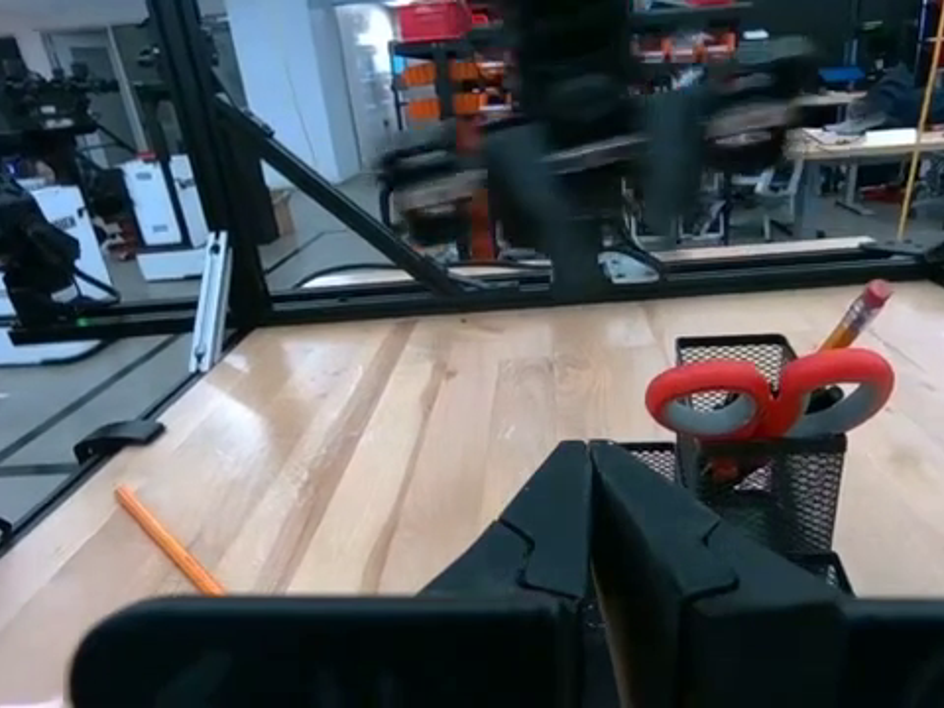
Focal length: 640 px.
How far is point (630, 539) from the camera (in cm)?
7.5
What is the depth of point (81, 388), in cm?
270.6
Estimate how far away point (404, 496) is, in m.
0.390
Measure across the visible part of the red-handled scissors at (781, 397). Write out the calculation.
Real size ≈ 7.0 cm
Opposite edges: (650, 410), (891, 387)
Size in the image = sqrt((891 - 650)^2 + (410 - 387)^2) = 242 px
